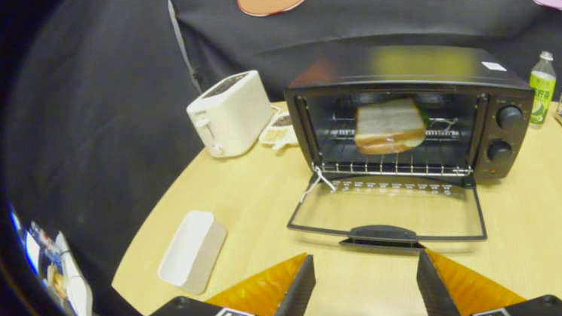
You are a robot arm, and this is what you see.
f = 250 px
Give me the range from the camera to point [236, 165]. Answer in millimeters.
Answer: About 564 mm
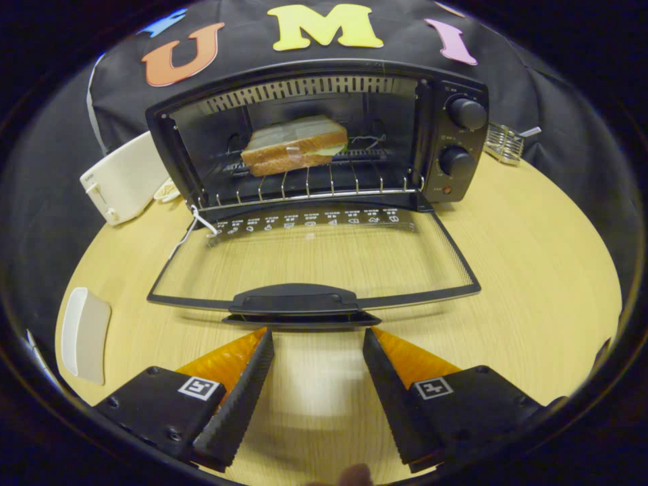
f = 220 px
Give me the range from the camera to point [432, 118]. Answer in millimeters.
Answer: About 145 mm
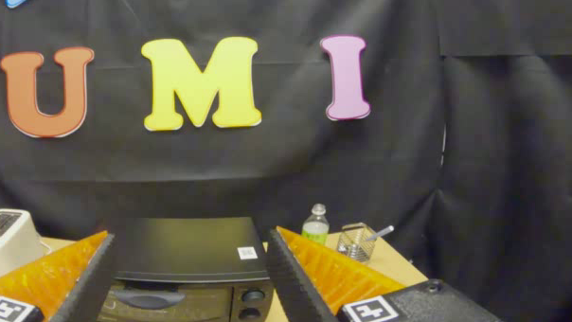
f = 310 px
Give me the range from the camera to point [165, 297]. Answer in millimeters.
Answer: About 394 mm
